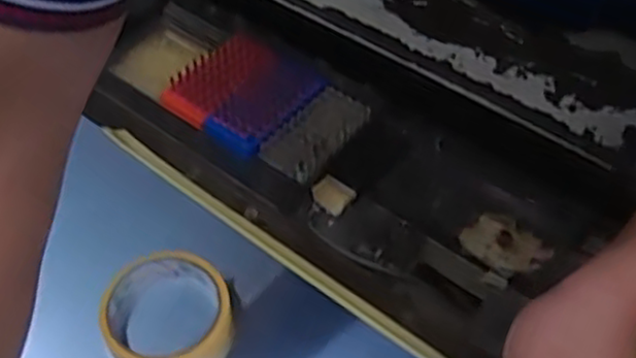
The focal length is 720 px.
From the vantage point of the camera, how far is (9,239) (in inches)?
11.82

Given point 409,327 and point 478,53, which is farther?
point 478,53

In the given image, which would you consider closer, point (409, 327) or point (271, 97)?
point (409, 327)

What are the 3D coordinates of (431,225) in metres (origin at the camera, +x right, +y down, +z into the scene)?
(0.093, 0.038, 0.599)

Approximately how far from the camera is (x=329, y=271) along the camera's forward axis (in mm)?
563

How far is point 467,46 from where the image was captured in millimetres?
636

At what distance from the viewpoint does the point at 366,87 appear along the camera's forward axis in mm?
672

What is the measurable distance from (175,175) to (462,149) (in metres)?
0.250

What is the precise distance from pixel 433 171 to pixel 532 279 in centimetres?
12.0

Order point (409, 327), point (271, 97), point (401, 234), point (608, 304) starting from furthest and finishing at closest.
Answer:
point (271, 97), point (401, 234), point (409, 327), point (608, 304)

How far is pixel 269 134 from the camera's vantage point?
2.048 feet

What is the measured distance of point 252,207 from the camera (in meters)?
0.591

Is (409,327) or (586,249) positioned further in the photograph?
(586,249)

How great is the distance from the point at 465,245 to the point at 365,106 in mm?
156

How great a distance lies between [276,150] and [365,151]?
82 mm

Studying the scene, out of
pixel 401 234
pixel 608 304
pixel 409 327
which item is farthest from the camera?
pixel 401 234

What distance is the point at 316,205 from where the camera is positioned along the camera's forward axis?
0.616 meters

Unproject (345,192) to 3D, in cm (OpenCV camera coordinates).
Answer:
(2.4, 1.1, 62.0)

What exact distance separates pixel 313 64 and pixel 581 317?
1.188 feet

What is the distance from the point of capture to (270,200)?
59.5cm

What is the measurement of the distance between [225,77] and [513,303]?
0.318 m

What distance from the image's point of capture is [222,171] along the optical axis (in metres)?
0.611

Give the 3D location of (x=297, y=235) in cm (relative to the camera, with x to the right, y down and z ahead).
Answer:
(-1.7, 4.5, 57.4)
